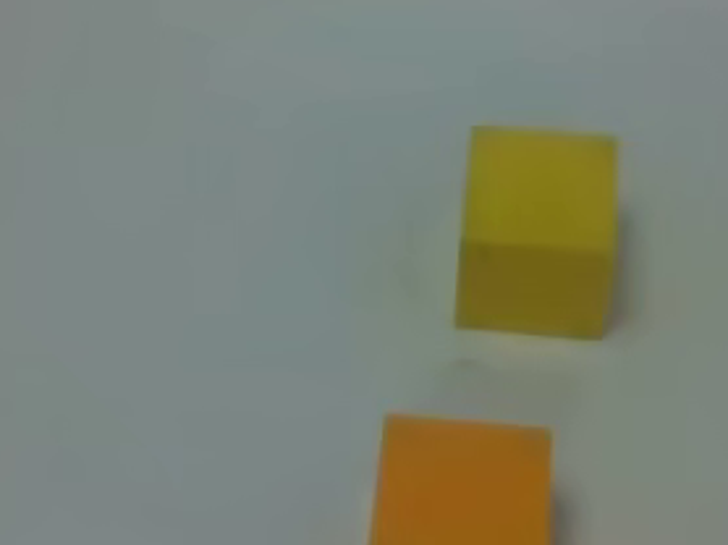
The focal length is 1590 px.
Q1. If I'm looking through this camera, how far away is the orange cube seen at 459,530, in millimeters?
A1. The depth is 364 millimeters.

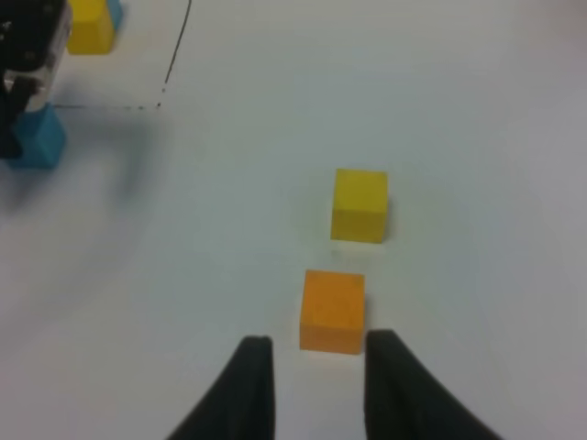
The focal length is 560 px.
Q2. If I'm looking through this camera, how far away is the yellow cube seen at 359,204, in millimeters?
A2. The depth is 413 millimeters.

